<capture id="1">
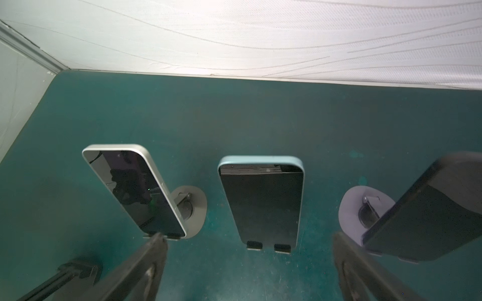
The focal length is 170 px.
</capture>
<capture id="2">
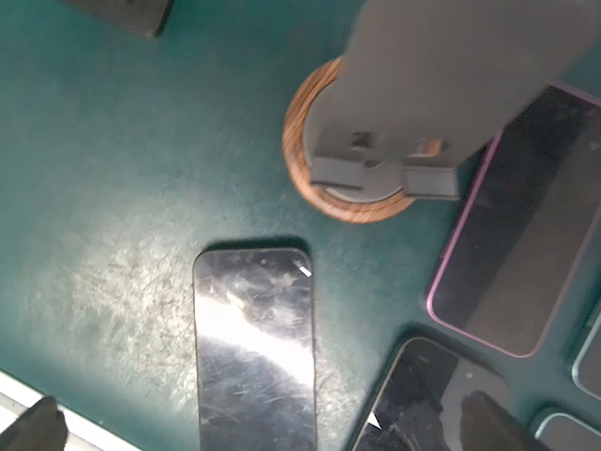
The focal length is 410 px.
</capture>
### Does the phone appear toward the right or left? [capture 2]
right

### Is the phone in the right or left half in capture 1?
left

